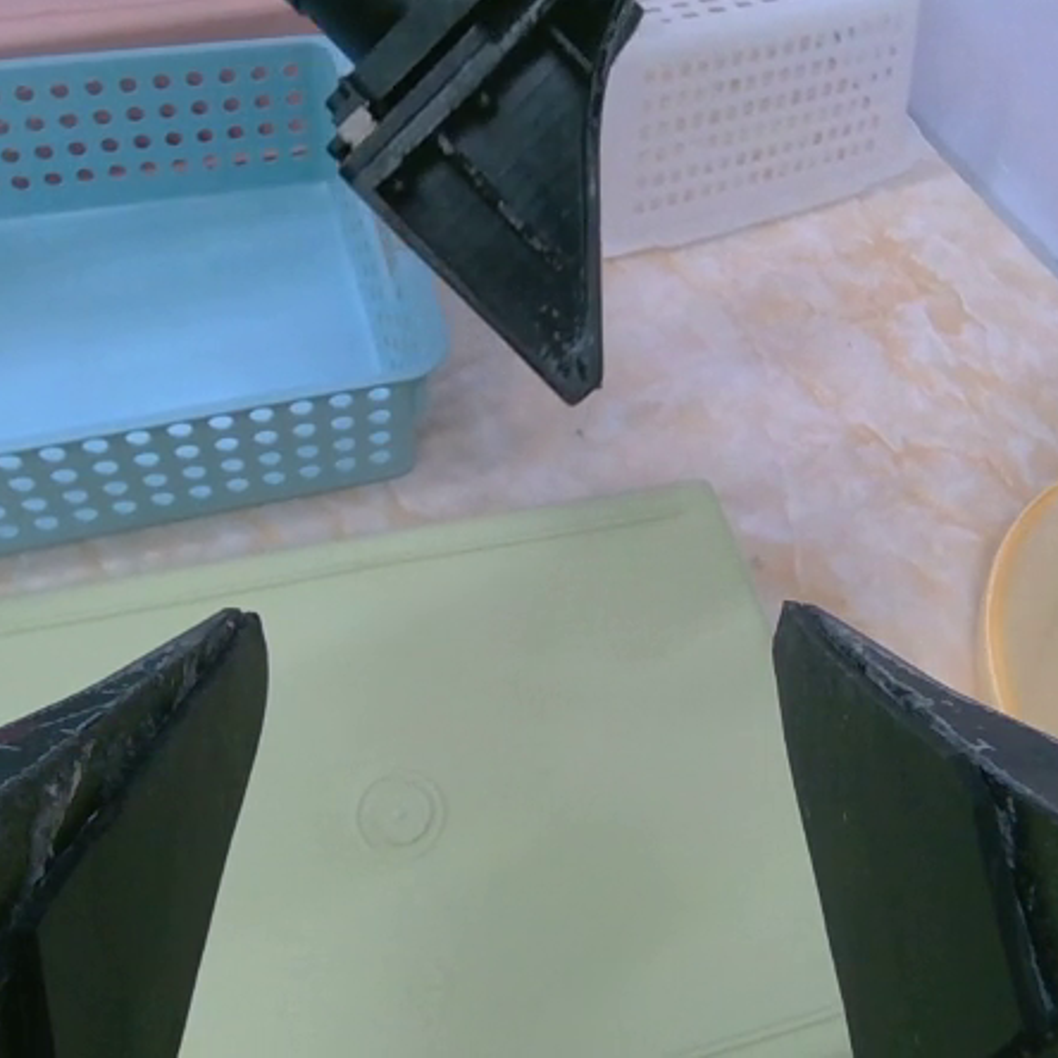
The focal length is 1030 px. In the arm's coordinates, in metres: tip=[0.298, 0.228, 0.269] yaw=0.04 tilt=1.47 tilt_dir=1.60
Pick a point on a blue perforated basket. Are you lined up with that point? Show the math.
Blue perforated basket: at (22, 313)
Spot straight below the gripper: (439, 907)
Gap right in the picture: about -0.206 m
Gap up in the picture: about 0.273 m
Picture right, in the arm's axes = (cos(yaw), sin(yaw)) = (cos(0.04), sin(0.04)) = (0.999, 0.040)
Picture up, in the arm's axes = (-sin(yaw), cos(yaw)) = (-0.040, 0.999)
Move = gap right * picture right + gap up * picture up = -0.206 * (0.999, 0.040) + 0.273 * (-0.040, 0.999) = (-0.217, 0.264) m
Goal = tip + move = (0.298, 0.228) + (-0.217, 0.264) = (0.081, 0.492) m
Distance to move = sqrt((-0.217)^2 + 0.264^2) = 0.342 m
Lined up (within 0.02 m)? 0.342 >= 0.02, so no
